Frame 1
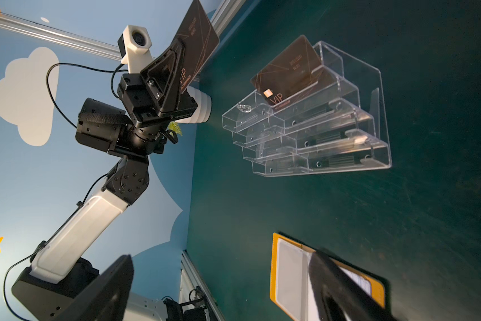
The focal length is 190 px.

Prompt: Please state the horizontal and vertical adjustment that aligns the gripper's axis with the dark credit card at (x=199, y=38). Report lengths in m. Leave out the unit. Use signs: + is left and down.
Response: [+0.013, -0.100]

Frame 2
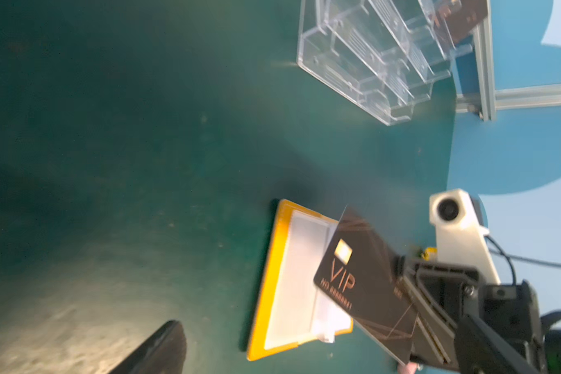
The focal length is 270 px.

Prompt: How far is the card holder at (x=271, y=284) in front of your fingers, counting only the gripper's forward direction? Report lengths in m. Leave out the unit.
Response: 0.081

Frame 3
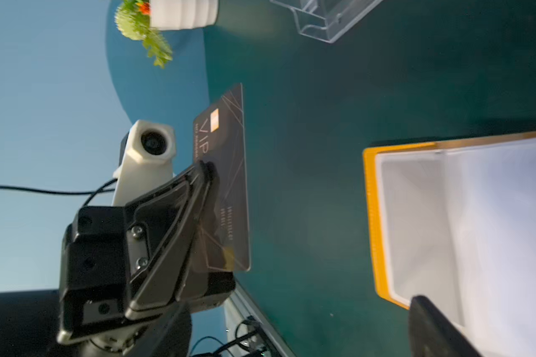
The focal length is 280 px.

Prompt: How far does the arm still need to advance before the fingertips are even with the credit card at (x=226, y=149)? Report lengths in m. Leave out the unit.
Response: 0.064

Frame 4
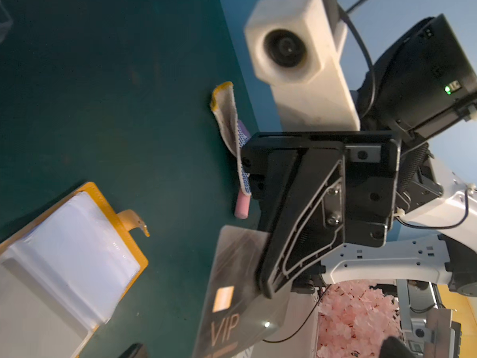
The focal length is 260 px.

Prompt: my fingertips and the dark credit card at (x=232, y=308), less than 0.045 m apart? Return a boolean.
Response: true

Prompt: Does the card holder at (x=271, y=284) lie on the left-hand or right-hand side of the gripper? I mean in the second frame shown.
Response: left

